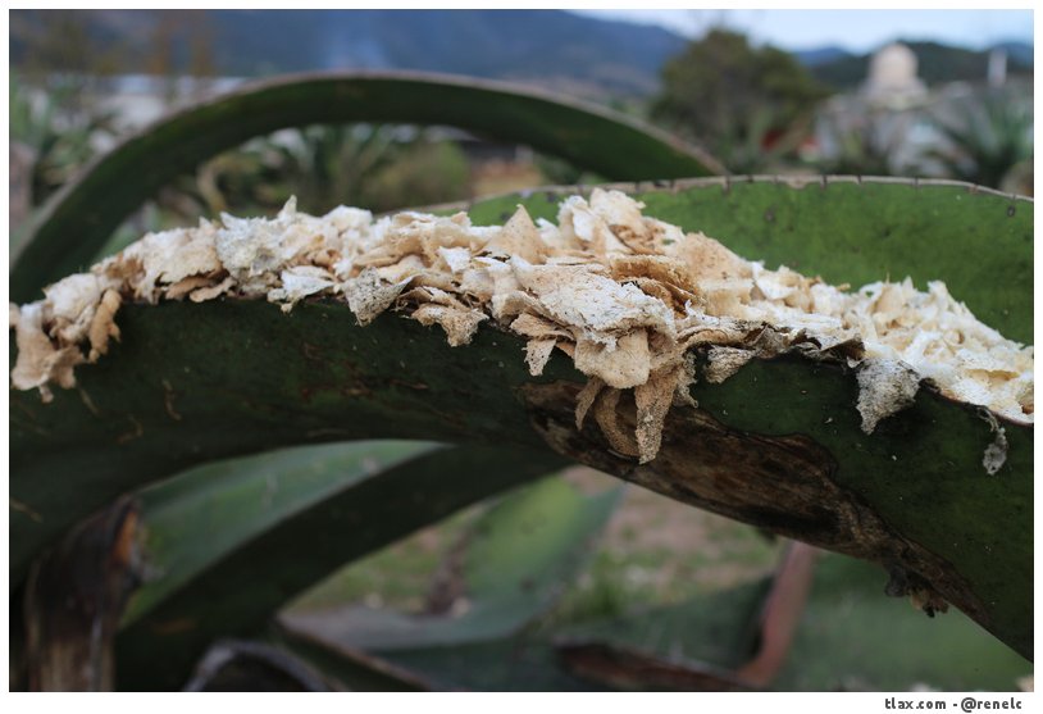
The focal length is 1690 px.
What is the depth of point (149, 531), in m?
1.74
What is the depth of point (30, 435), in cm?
131.5
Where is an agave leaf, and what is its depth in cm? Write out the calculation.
Location: (328, 104)
Edges: (21, 232), (713, 160)
Span in the image = sqrt((713 - 21)**2 + (232 - 160)**2) = 696 px
Real span ~ 70.0 cm
Distance = focal length * real span / span in the image = 1690 * 70.0 / 696 = 170.0 cm
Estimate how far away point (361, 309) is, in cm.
104.8
